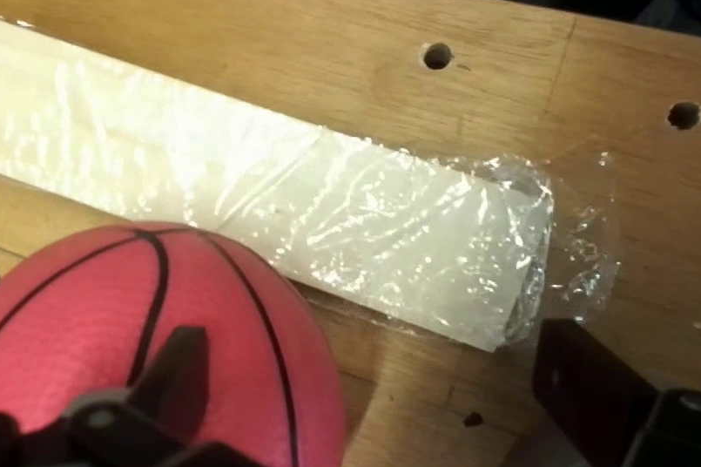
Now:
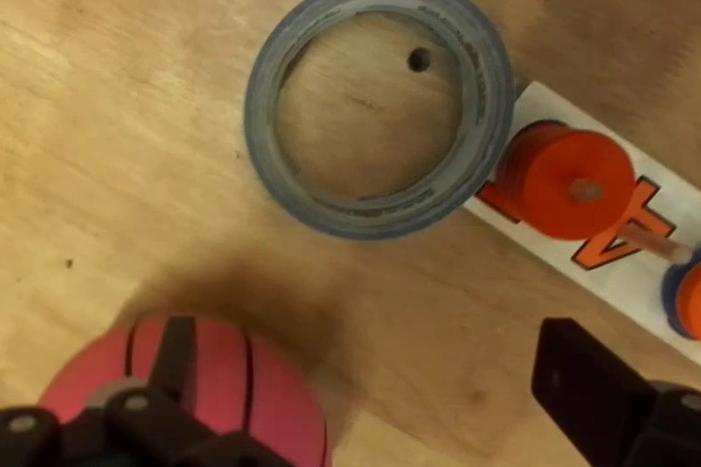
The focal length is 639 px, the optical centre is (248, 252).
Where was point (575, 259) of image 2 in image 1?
out of view
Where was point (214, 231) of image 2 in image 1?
out of view
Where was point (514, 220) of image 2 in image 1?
out of view
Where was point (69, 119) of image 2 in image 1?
out of view
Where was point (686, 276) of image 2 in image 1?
out of view
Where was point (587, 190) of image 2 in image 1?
out of view
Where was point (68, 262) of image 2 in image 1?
out of view
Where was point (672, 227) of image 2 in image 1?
out of view
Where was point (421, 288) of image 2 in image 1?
out of view
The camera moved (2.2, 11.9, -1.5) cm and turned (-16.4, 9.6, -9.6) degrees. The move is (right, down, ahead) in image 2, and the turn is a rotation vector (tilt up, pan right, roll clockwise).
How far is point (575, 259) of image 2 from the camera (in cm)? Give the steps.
In image 1: out of view, so can't triangulate
Depth ≈ 25.8 cm
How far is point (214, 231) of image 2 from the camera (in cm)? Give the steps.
In image 1: out of view, so can't triangulate
Depth ≈ 28.8 cm
